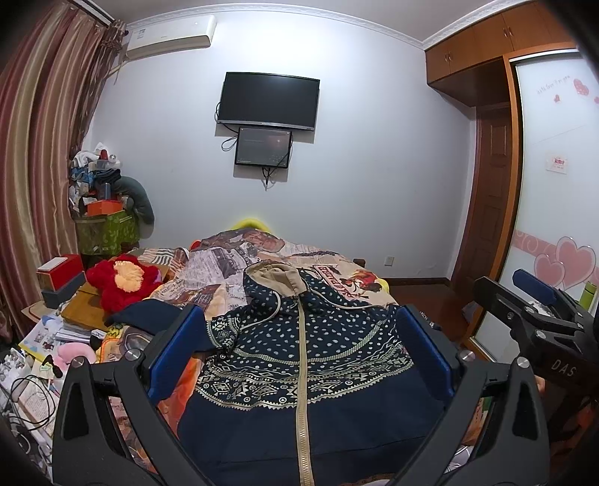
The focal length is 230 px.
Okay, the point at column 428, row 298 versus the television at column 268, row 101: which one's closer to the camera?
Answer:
The television at column 268, row 101
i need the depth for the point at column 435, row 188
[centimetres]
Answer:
About 193.6 centimetres
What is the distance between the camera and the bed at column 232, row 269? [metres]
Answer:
About 0.858 metres
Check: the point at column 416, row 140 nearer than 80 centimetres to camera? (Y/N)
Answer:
N
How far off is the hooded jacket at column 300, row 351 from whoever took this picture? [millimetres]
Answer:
About 464 millimetres
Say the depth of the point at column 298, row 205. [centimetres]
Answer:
About 181.8 centimetres
